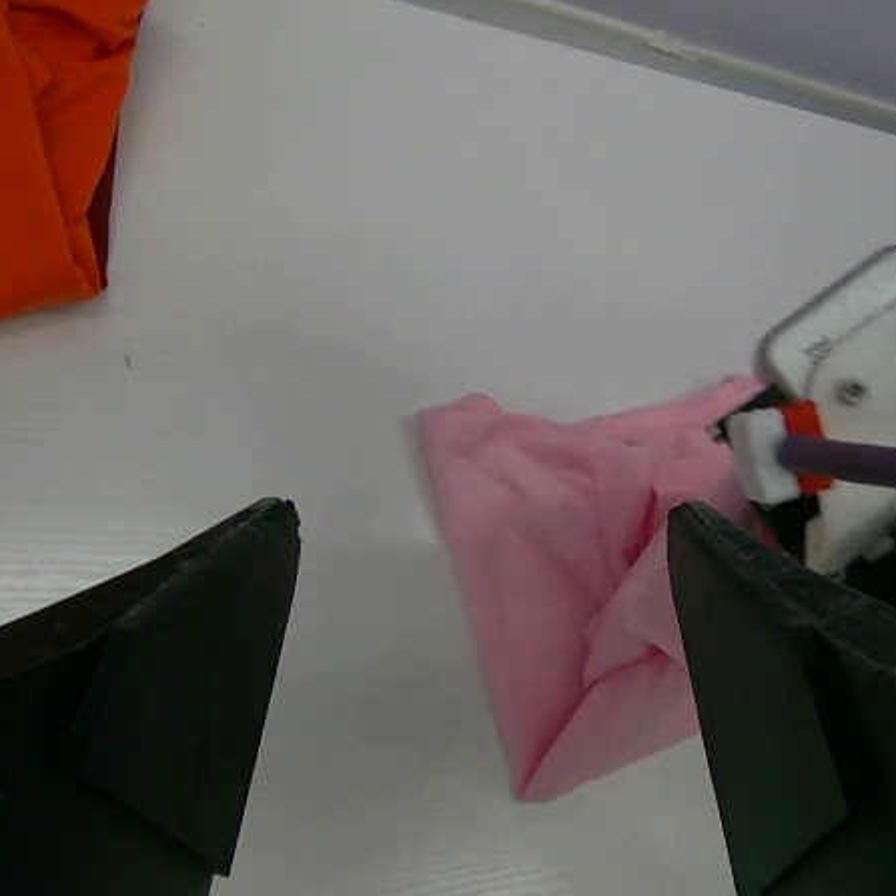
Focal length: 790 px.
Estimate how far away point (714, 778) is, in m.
0.118
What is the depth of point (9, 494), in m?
0.328
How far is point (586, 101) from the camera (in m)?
0.500
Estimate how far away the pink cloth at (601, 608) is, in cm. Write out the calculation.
Actual size: about 18.1 cm
Edges: (590, 420), (611, 770)
Size in pixels = sqrt((611 - 590)^2 + (770 - 420)^2) = 351 px
Distance from the camera = focal length * actual size / size in pixels = 790 * 18.1 / 351 = 40.7 cm
